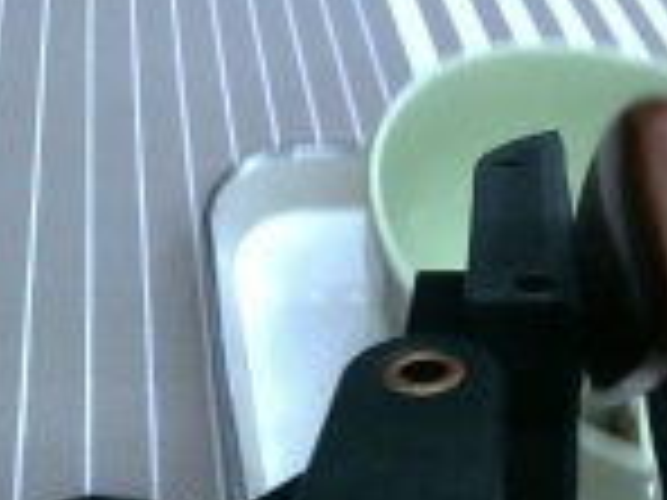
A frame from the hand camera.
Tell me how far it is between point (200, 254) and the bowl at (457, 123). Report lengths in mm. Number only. 77
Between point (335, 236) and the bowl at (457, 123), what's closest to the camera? bowl at (457, 123)
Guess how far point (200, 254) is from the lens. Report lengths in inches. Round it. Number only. 10
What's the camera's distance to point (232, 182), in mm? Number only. 252
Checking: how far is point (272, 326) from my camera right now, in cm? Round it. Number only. 24
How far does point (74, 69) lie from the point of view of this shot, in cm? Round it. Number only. 30
